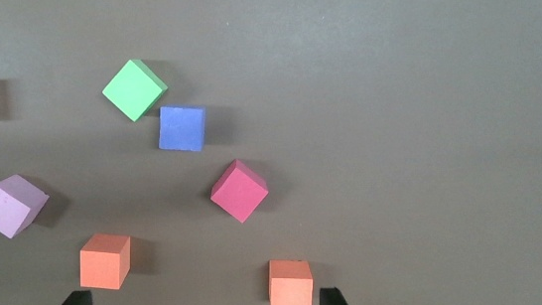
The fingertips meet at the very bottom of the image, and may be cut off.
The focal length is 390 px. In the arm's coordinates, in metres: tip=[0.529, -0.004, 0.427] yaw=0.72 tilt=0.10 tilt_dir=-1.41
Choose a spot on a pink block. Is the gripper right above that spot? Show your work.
Pink block: pixel (240, 190)
Going straight down, the gripper lands at: (238, 135)
Offset right in the image: about 0.005 m
Offset up in the image: about -0.069 m
Image right, in the arm's axes = (cos(yaw), sin(yaw)) = (cos(0.72), sin(0.72)) = (0.752, 0.659)
Image up, in the arm's axes = (-sin(yaw), cos(yaw)) = (-0.659, 0.752)
Move = offset right * image right + offset up * image up = 0.005 * (0.752, 0.659) + (-0.069) * (-0.659, 0.752) = (0.049, -0.049) m
Target = tip + move = (0.529, -0.004) + (0.049, -0.049) = (0.578, -0.053) m
Length of the move = sqrt(0.049^2 + (-0.049)^2) = 0.069 m
Lined up (within 0.02 m)? 0.069 >= 0.02, so no
